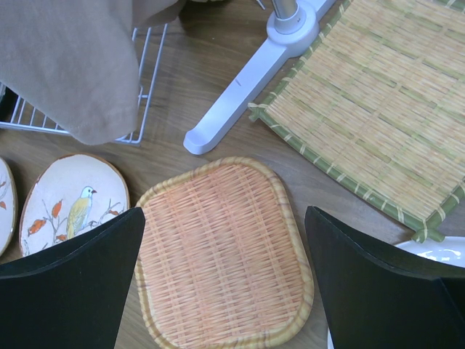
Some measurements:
Query: What's the sideways correction so the jaws line up with the pale plate @ 449,251?
Result: 19.4 centimetres to the right
Query: What's the sideways correction so the jaws line up with the bird plate @ 80,193?
Result: 21.4 centimetres to the left
Query: how far in front of the tool tip is the pale plate @ 449,251, along the approach
Result: About 2.6 centimetres
Query: if the hand moves 40 centimetres straight ahead, does it still fall short of the bird plate @ 80,193
Result: No
Query: Along the tool's pointing axis, how far past the tip is the orange woven plate @ 225,280?
Result: About 3.4 centimetres
